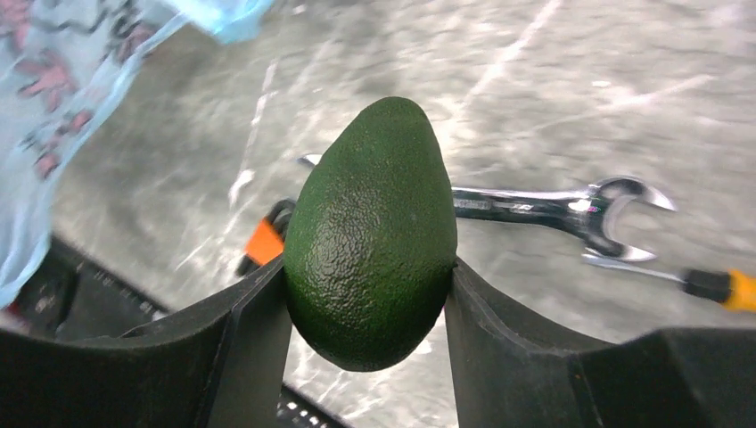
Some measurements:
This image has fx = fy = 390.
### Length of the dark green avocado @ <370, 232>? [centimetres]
9.1 cm

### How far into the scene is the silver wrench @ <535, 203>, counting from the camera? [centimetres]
21.5 cm

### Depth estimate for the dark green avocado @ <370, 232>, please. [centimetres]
11.2 cm

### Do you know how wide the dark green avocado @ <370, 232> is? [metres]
0.055 m

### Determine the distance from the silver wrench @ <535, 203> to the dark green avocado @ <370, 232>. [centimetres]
13.6 cm

